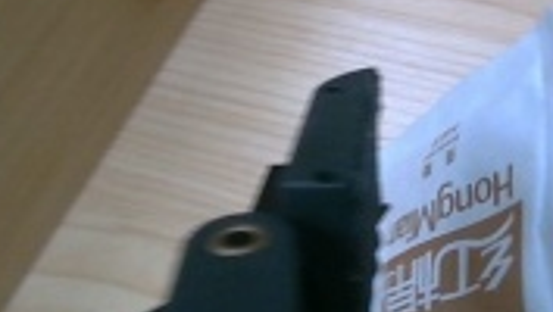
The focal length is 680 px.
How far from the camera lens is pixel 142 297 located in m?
0.171

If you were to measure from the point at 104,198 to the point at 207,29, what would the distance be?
0.179ft

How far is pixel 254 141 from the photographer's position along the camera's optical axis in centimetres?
17.8

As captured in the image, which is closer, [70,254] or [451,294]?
[451,294]

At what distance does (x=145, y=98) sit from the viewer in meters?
0.200

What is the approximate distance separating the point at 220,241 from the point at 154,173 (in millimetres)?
116

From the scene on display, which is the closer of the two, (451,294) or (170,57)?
(451,294)

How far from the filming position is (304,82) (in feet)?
0.592

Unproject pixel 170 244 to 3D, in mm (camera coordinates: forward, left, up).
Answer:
(175, 24, -21)

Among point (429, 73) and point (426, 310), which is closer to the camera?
point (426, 310)

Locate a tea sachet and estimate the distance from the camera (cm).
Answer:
(482, 216), 9.3 cm

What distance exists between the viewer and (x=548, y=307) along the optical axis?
0.082 m

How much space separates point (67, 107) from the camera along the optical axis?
0.182m

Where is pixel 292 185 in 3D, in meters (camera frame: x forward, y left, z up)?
(0.074, -0.002, -0.003)

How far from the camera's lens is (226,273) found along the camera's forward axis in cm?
6.8

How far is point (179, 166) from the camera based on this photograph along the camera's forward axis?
0.184m

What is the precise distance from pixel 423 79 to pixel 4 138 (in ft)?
0.324

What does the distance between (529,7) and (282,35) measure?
0.068 m
